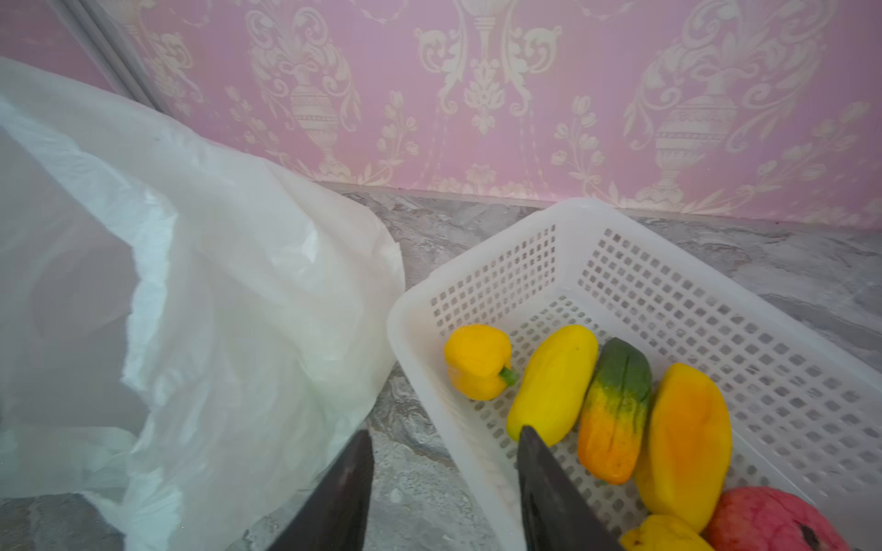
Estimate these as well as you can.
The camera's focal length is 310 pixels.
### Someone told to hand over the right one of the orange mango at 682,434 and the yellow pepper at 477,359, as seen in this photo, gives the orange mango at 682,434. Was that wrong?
No

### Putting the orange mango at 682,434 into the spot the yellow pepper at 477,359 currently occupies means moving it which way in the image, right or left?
Left

